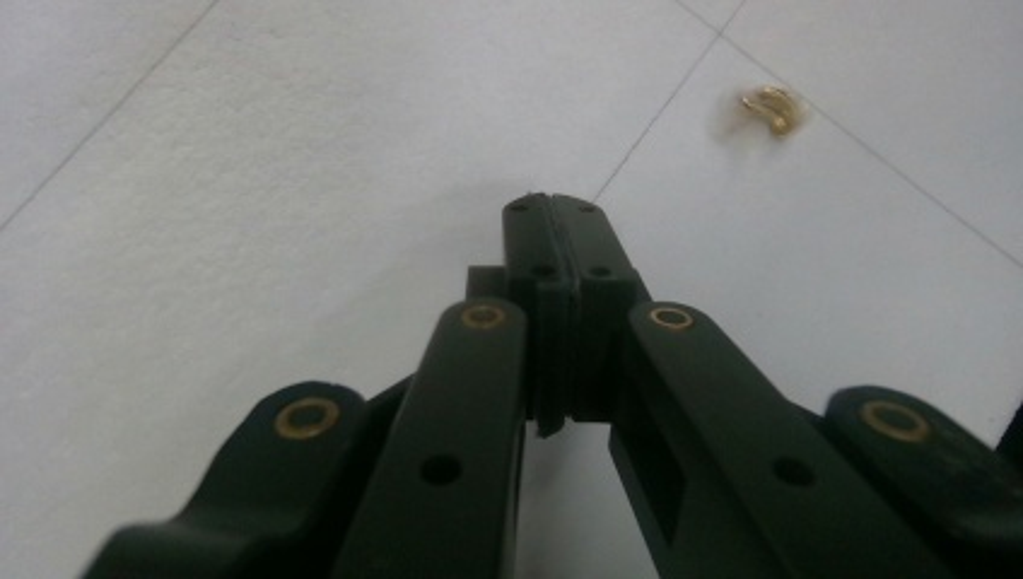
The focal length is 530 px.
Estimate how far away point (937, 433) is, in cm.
6.1
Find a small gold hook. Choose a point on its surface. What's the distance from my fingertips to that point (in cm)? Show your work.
Where the fingertips would meet: pixel (534, 267), depth: about 10.8 cm
Small gold hook: pixel (773, 102), depth: about 12.1 cm
Ahead = object depth - fingertip depth = 12.1 - 10.8 = 1.3 cm
Right of the fingertips: about 5.6 cm
Down from the fingertips: about -3.9 cm
Distance = sqrt(ahead^2 + right^2 + down^2) = sqrt(1.3^2 + 5.6^2 + (-3.9)^2) = 6.9 cm
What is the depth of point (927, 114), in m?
0.124
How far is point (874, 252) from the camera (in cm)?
11.9
